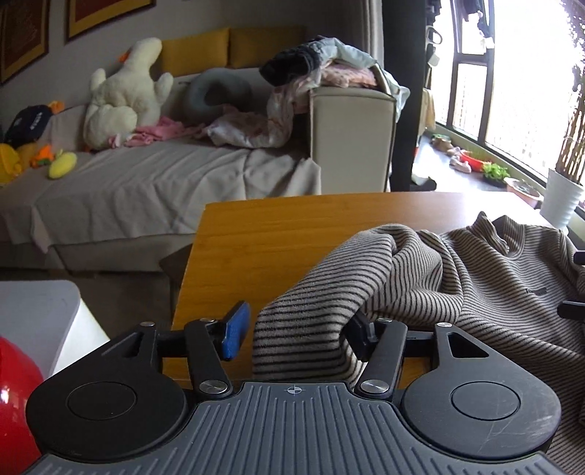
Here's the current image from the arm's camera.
Prompt: Give me the depth of the wooden table at (263, 241). (in cm) A rough figure will do. Just the number.
Response: 30

Prompt: Distance of the sleeve at (322, 292) from the lens? (in cm) A rough figure will do. Just the number.
Response: 14

Prompt: How far off is the spot at pixel (324, 155) from whoever took this picture? (in cm) A rough figure will do. Just the number.
Response: 72

Prompt: What's the camera depth reading for the spot at pixel (282, 139)? (in cm) A rough figure will do. Just the number.
Response: 77

Prompt: For this image, determine the depth of the spot at pixel (447, 128). (in cm) A rough figure will do. Just the number.
Response: 285

Prompt: What is the distance between the camera and the spot at pixel (143, 84)? (in cm) A rough figure will do. Just the number.
Response: 96

Prompt: camera-to-spot at pixel (138, 64) minus camera-to-spot at pixel (270, 165)? (in cm) A rough figure will do. Just the number.
Response: 21

Prompt: For this image, determine the depth of the spot at pixel (202, 29). (in cm) A rough figure will do. Just the number.
Response: 108

